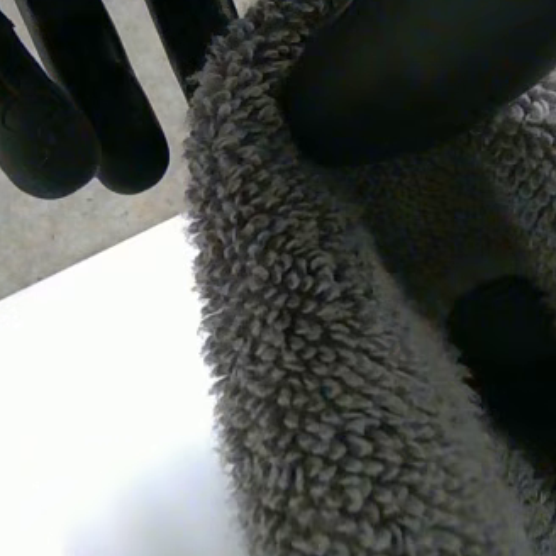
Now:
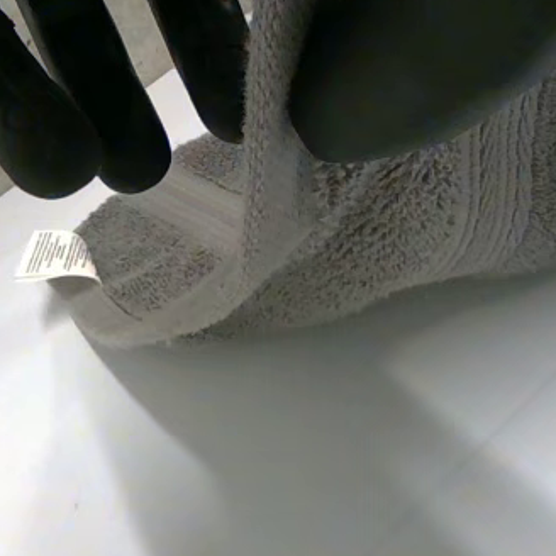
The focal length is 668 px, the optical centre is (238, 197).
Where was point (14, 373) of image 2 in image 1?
out of view
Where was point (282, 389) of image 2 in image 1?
out of view
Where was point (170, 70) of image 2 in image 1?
[155, 225]
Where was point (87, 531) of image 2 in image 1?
out of view
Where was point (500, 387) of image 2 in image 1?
out of view
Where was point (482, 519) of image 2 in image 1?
out of view
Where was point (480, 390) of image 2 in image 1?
out of view
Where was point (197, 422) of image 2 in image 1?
out of view
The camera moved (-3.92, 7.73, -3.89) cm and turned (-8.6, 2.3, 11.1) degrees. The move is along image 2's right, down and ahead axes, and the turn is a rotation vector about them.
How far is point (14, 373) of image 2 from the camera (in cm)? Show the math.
Same point in image 1: out of view, so can't triangulate
Depth by eye ≈ 34.6 cm
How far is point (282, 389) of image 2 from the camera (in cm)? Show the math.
Same point in image 1: out of view, so can't triangulate
Depth by eye ≈ 23.2 cm
